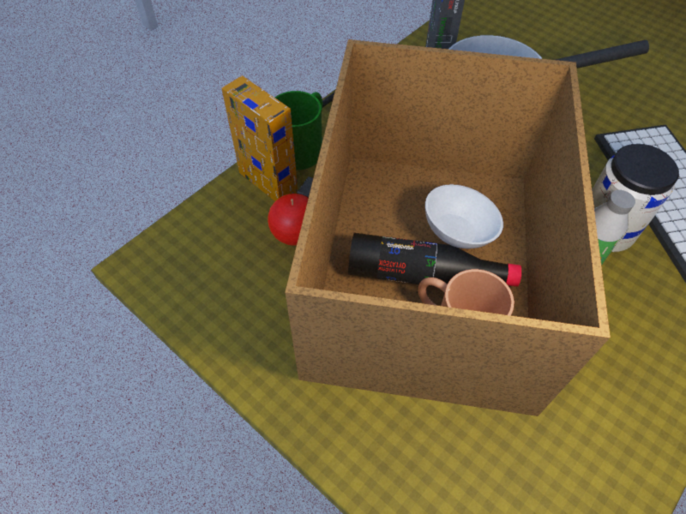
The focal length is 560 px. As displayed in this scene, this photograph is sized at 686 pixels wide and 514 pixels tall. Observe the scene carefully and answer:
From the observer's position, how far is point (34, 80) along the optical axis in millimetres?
2179

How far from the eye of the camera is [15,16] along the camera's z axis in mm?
2414

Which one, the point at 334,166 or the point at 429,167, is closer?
the point at 334,166

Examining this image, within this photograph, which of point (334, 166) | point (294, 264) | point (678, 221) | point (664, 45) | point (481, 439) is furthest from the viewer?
point (664, 45)

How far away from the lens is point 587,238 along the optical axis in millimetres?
571

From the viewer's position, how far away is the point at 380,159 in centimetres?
91.7

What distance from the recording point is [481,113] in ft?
2.649

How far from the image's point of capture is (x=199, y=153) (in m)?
1.963

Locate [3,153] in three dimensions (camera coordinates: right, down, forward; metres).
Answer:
(-1.193, -0.363, 1.956)

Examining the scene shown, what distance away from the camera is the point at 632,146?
75.0 centimetres

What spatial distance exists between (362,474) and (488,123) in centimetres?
51.8

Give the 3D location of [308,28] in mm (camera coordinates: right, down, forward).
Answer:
(-148, -976, 2381)

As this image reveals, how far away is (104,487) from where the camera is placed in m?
1.340

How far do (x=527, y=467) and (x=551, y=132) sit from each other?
439 mm

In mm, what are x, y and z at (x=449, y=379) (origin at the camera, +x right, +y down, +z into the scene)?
(122, 139, 635)

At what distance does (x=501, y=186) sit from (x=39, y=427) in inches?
50.33

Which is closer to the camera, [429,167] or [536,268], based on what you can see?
[536,268]

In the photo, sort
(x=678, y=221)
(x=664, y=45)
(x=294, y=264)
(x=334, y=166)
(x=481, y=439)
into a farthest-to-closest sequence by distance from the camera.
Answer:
1. (x=664, y=45)
2. (x=678, y=221)
3. (x=334, y=166)
4. (x=481, y=439)
5. (x=294, y=264)

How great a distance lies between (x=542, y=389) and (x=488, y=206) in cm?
27.9

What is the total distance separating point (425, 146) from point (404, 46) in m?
0.177

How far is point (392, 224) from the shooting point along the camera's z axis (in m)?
0.847

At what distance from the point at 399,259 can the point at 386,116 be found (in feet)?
0.769

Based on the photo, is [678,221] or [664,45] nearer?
[678,221]
